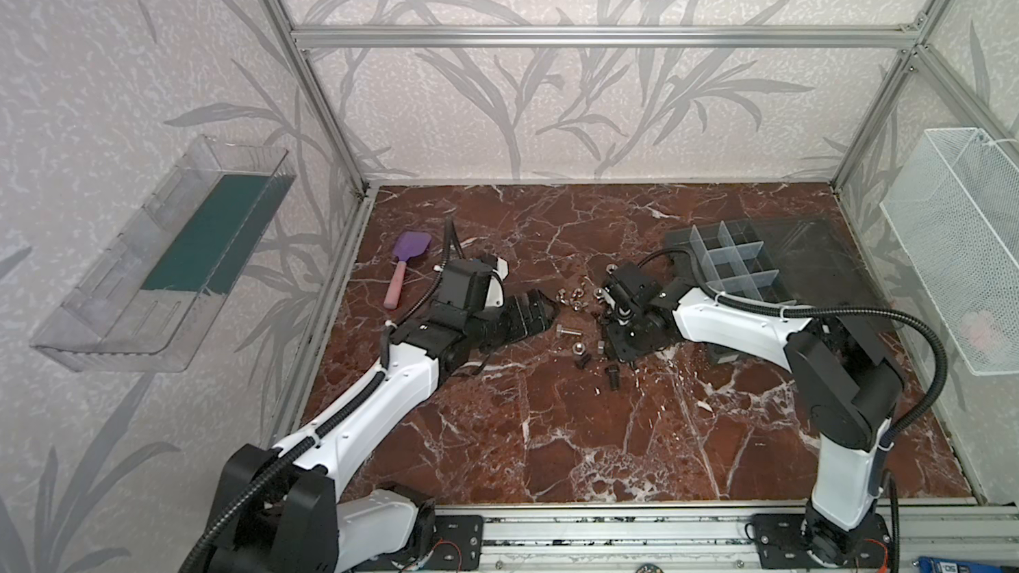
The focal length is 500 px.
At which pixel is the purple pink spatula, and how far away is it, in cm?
(407, 245), 110.1 cm
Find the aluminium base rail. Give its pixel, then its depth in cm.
(594, 561), 73.8 cm
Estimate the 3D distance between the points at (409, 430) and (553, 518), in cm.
28.4
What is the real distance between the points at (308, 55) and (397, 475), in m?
0.797
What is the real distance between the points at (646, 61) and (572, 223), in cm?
38.8
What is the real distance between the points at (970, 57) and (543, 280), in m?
0.882
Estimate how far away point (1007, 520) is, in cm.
79.0
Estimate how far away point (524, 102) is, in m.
1.111
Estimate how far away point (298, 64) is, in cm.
98.7
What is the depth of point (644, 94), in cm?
110.4
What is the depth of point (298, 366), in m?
0.988
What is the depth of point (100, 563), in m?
0.604
